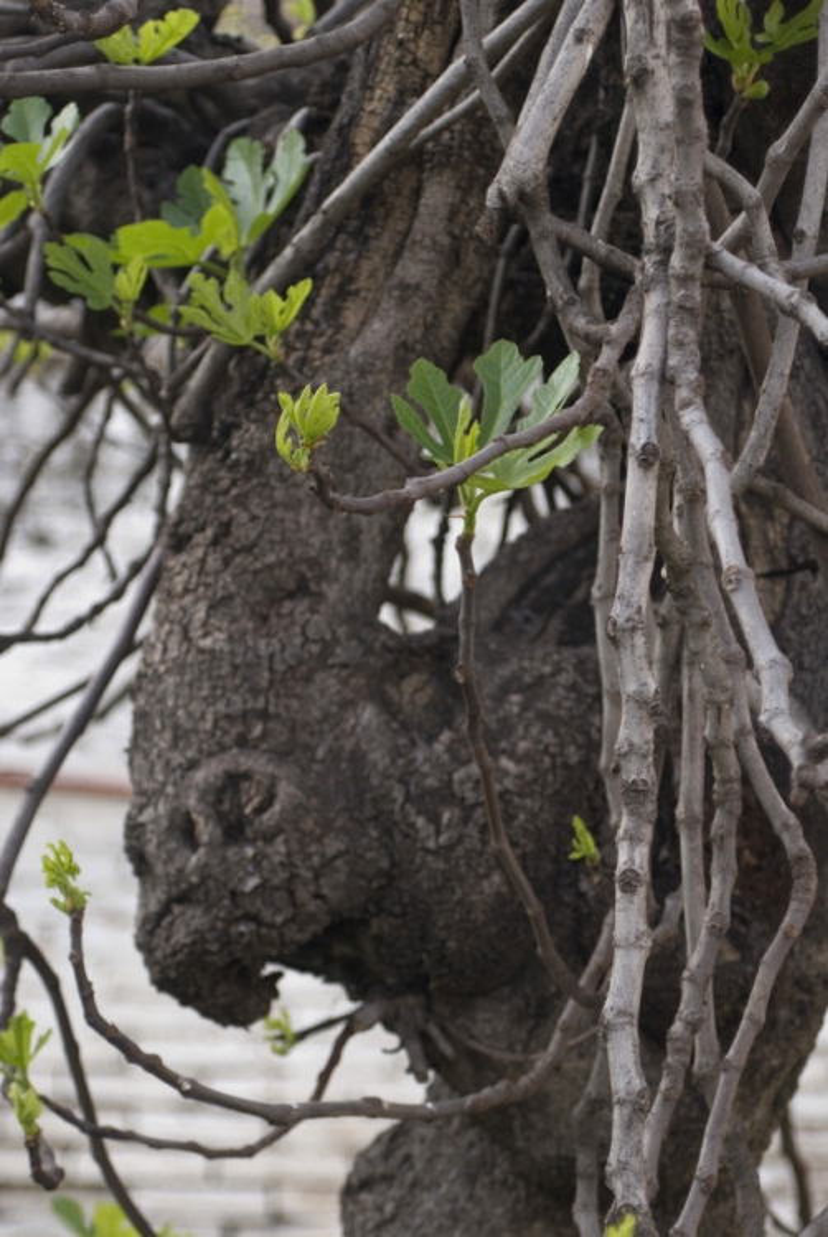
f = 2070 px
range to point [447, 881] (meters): 1.43
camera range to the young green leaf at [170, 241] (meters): 1.43
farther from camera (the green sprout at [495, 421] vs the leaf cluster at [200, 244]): leaf cluster
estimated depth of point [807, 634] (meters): 1.47
